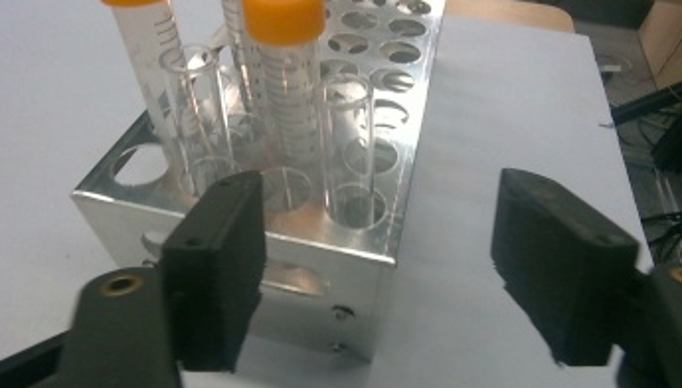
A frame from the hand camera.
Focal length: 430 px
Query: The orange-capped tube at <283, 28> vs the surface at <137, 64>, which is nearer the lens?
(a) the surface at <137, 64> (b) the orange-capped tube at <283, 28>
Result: b
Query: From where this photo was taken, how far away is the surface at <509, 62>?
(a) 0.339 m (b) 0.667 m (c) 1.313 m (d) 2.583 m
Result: a
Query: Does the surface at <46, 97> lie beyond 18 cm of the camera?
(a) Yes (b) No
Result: a
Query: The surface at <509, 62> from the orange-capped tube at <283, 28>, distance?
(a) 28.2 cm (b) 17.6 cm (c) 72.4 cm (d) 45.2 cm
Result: a
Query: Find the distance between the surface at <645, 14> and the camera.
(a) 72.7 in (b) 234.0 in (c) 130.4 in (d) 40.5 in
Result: a
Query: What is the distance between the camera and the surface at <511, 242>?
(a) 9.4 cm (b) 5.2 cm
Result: a
